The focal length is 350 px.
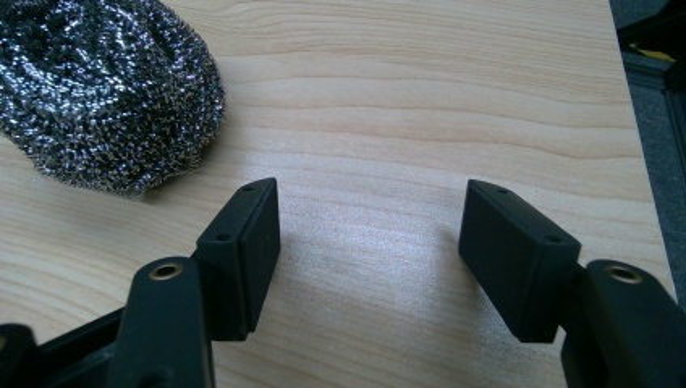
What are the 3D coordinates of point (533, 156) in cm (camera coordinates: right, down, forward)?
(6.8, -1.3, 12.5)

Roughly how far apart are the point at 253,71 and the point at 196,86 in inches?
1.81

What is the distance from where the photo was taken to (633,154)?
0.125 metres

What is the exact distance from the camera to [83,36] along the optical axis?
0.291 feet

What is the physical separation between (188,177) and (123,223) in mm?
24

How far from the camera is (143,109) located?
0.090 meters

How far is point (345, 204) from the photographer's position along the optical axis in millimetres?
115

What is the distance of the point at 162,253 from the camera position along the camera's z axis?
0.107 meters

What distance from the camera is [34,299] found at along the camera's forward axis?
99 mm

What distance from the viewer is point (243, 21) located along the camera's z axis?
16.1cm

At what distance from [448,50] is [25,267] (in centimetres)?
17.1

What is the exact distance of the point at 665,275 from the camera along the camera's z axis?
0.340 feet

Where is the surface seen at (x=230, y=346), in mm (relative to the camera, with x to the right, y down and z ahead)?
(-30, 41, 94)

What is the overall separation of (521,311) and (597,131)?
0.318ft

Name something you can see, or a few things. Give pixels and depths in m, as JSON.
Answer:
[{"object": "scourer", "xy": [104, 97], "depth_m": 0.085}]

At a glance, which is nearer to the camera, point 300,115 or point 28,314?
point 28,314

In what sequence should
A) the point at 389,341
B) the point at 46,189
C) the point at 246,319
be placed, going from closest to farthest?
the point at 246,319
the point at 389,341
the point at 46,189

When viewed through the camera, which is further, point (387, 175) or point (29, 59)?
point (387, 175)
